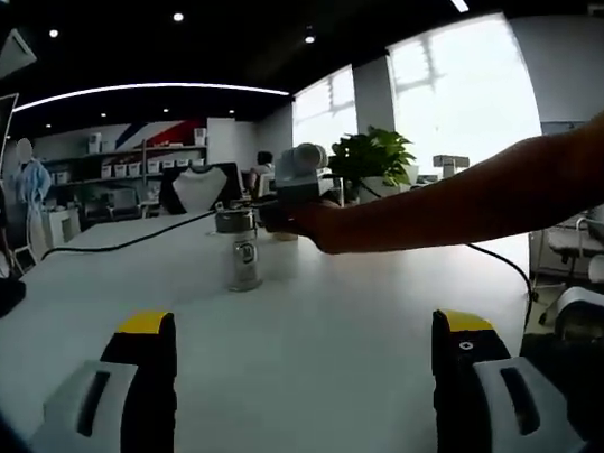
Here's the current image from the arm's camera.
Taking depth into account, the wide white worktop @ (309, 358) and point (475, 43) are 114.5 in apart.
The camera is separated from the wide white worktop @ (309, 358) by 5.5 in.
From point (488, 135) to point (123, 243) it is 103.8 in.
Along the camera's viewing axis, point (123, 243) is 16.2 in out.
The depth of point (382, 282) is 10.0 in.
Checking point (456, 95) against point (308, 219), the farther from the camera turns out to be point (456, 95).
The depth at point (428, 165) is 88.7 in.
